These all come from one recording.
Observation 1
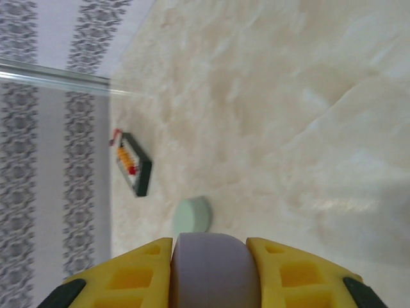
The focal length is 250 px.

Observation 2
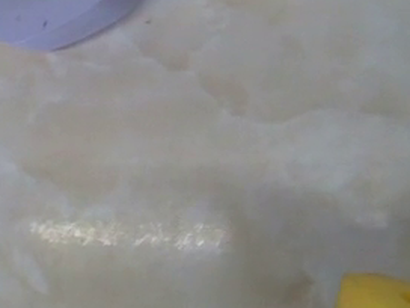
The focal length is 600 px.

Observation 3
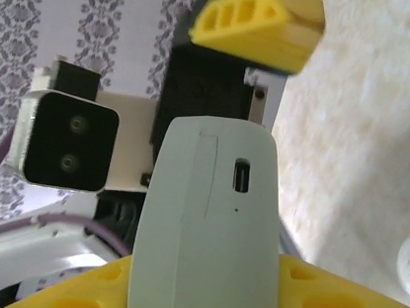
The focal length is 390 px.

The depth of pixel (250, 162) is 7.8 centimetres.
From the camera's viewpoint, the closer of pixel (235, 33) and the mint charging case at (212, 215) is the mint charging case at (212, 215).
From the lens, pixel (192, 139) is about 8.2 centimetres away.
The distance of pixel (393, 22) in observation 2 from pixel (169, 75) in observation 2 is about 6.5 centimetres.
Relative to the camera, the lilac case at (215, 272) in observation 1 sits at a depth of 7.0 centimetres.
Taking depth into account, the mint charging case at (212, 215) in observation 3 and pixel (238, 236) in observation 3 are 0.6 centimetres apart.
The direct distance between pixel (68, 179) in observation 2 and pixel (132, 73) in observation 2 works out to 4.2 centimetres.
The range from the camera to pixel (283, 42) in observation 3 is 15.3 centimetres.
